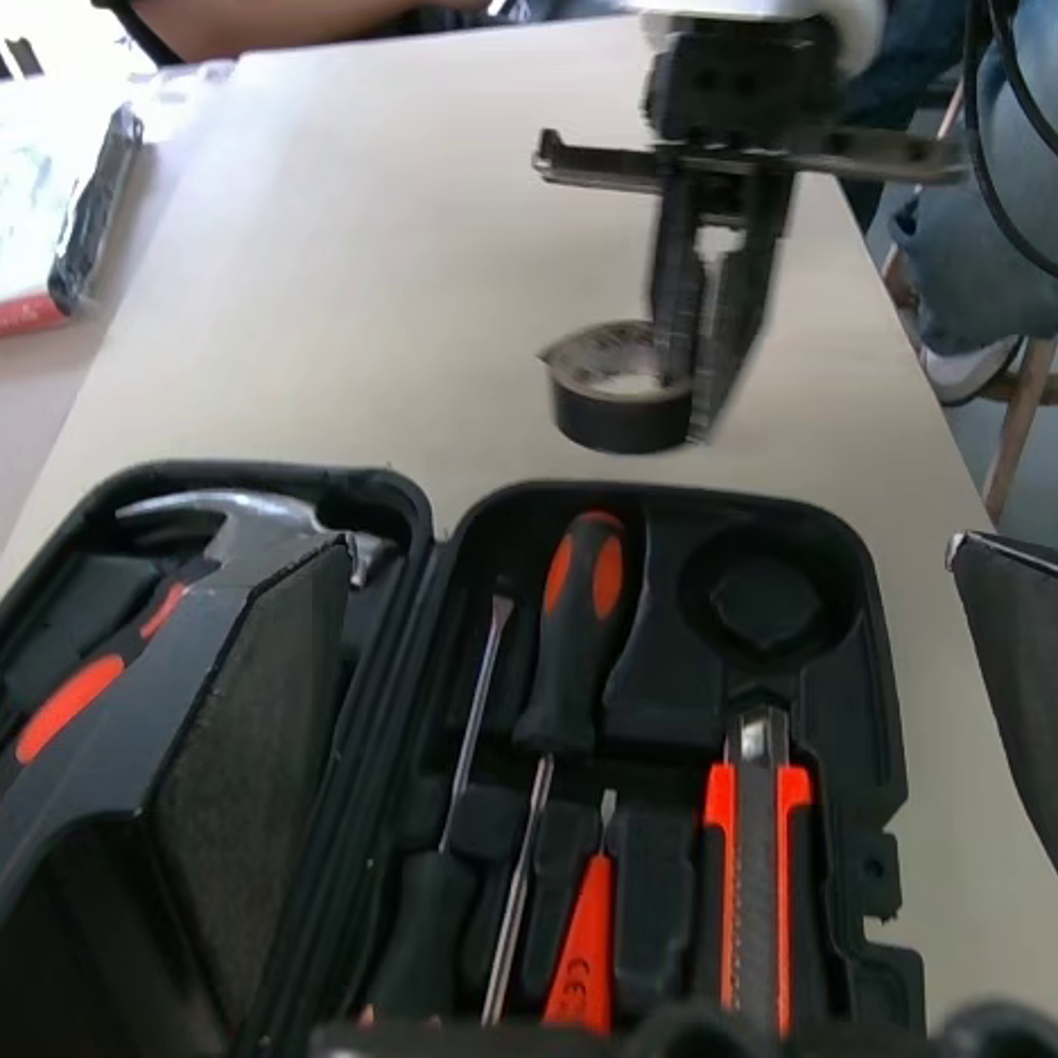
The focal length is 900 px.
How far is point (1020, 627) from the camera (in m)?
0.09
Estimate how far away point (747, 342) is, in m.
0.29
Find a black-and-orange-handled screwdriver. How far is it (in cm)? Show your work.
Pixel: (760, 796)
Opposite edges: (704, 869), (798, 873)
Apparent span = √((798 − 704)² + (873 − 869)²) = 94 px
Physical span ≈ 2.4 cm
Depth = focal length × physical span / apparent span = 900 × 2.4 / 94 = 23.0 cm
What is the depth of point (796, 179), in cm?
24.8
